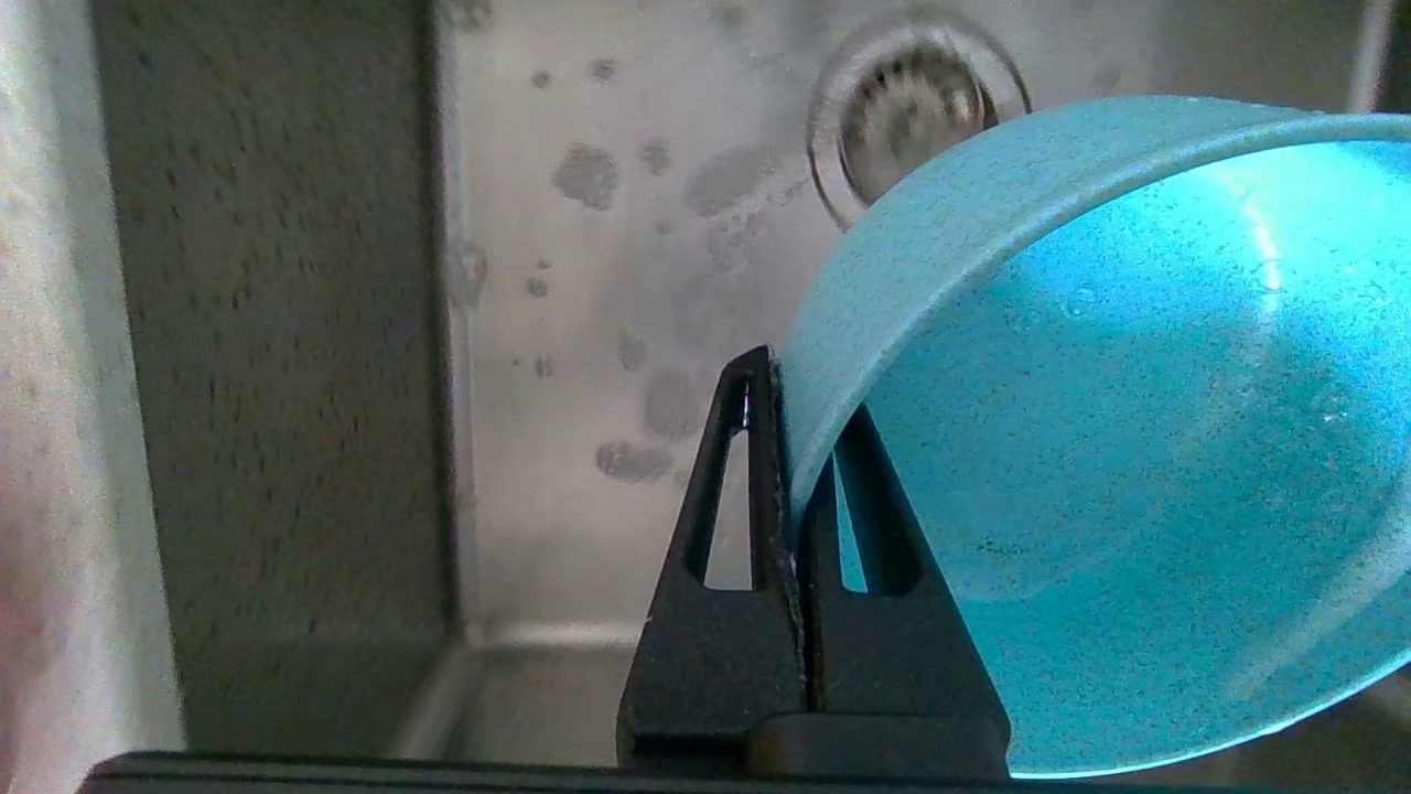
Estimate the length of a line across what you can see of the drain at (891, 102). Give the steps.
Physical size ~ 10.9 cm
Edges: (809, 156), (991, 39)
Apparent size = sqrt((991 - 809)**2 + (156 - 39)**2) = 216 px
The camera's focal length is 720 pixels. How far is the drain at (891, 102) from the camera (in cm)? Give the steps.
Depth = focal length * physical size / apparent size = 720 * 10.9 / 216 = 36.3 cm
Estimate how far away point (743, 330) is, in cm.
37.4
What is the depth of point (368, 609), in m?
0.273
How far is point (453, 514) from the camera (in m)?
0.366
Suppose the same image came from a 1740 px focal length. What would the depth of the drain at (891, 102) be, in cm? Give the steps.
Depth = focal length * physical size / apparent size = 1740 * 10.9 / 216 = 87.8 cm
